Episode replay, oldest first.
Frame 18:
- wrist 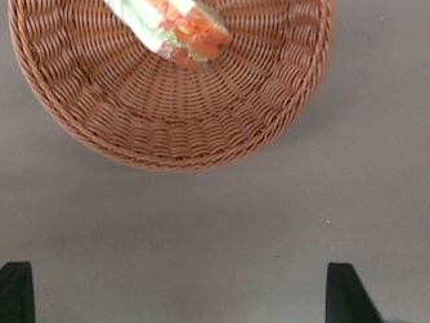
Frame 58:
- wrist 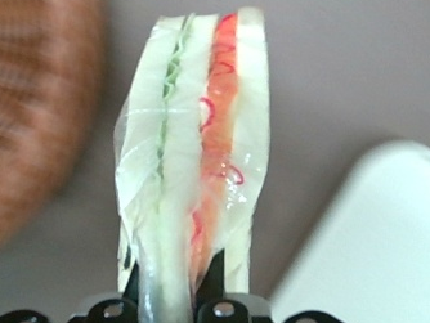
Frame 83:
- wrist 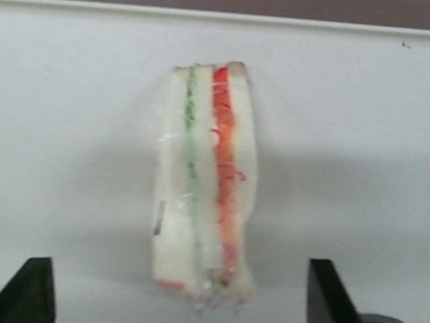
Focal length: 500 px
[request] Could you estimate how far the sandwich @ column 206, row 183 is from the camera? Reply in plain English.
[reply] About 0.290 meters.
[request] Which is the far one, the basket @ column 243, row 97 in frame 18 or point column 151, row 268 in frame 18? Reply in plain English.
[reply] Looks like point column 151, row 268 in frame 18.
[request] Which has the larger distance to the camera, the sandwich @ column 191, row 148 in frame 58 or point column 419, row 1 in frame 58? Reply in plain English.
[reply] Point column 419, row 1 in frame 58 lies farther out.
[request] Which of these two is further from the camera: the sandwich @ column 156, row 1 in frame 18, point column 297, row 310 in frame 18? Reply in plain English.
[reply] It would be point column 297, row 310 in frame 18.
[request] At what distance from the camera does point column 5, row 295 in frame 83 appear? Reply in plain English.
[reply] Depth: 0.131 meters.
